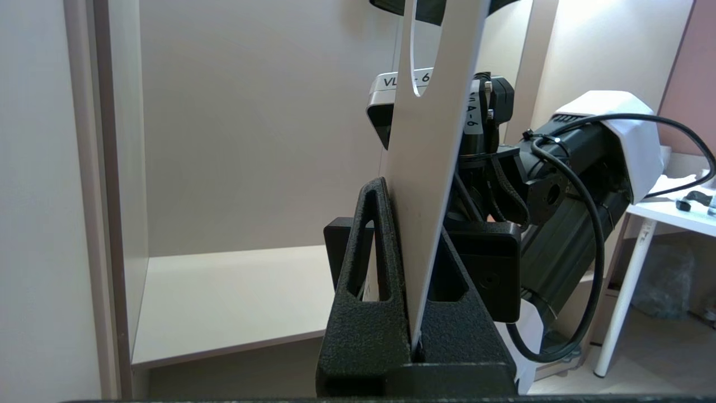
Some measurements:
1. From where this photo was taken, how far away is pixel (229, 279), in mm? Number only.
964
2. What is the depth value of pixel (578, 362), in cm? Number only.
128.7
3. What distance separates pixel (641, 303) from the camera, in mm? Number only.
1669
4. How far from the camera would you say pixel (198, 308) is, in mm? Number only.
836
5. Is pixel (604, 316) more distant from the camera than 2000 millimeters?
No
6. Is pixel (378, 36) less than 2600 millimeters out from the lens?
Yes
